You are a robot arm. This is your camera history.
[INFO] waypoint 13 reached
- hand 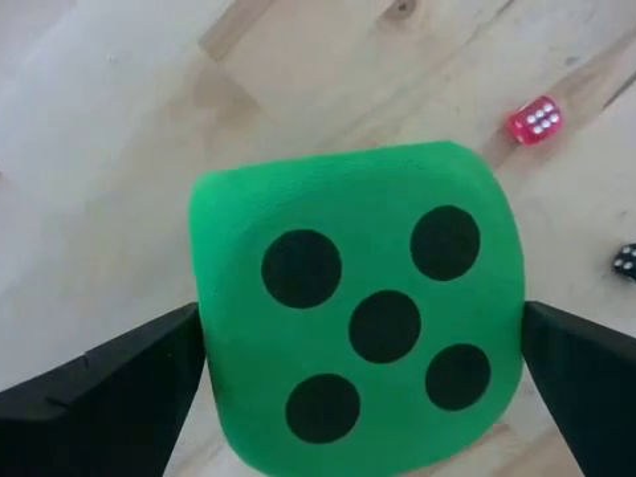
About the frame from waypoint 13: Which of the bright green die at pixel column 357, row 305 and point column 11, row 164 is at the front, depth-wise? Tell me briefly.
The bright green die at pixel column 357, row 305 is closest.
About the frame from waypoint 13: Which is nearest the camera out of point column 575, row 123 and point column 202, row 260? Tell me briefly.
That's point column 202, row 260.
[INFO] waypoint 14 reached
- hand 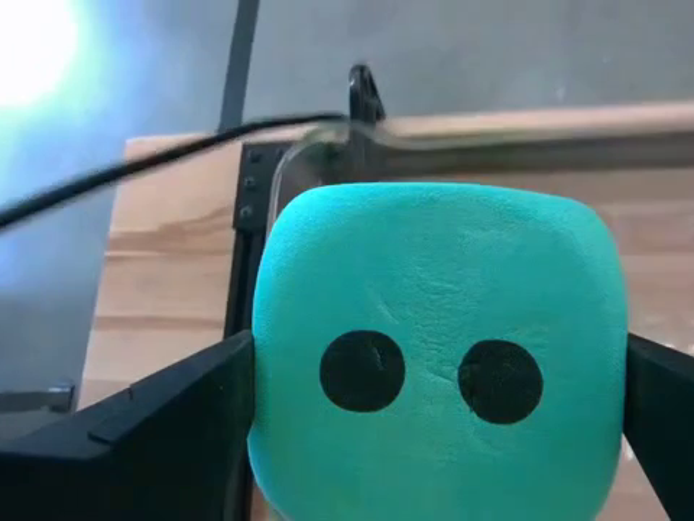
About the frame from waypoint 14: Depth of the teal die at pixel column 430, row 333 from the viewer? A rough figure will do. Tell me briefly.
Approximately 0.09 m.
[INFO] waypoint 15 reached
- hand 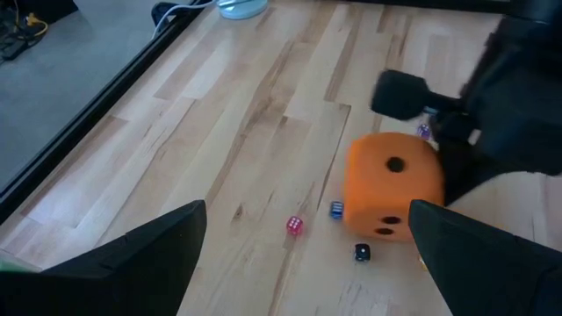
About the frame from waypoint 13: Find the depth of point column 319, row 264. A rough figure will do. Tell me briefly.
The depth is 0.09 m.
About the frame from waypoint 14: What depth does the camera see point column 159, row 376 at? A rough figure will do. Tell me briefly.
Point column 159, row 376 sits about 0.08 m away.
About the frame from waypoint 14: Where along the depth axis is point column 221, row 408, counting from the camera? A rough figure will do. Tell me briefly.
0.09 m or so.
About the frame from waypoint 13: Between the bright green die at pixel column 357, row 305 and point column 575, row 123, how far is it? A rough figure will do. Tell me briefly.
0.13 m
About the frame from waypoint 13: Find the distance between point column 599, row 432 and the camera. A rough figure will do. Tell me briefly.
Maybe 0.08 m.
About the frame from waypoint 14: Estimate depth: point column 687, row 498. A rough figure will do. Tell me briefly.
0.07 m from the camera.
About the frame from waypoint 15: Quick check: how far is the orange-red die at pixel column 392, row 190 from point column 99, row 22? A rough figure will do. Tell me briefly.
Best guess: 3.05 m.
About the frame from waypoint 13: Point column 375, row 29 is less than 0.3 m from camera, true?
yes
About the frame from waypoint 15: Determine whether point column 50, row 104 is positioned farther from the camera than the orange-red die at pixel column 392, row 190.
yes
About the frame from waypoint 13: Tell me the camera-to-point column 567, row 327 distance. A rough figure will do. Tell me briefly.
The camera is 0.09 m from point column 567, row 327.
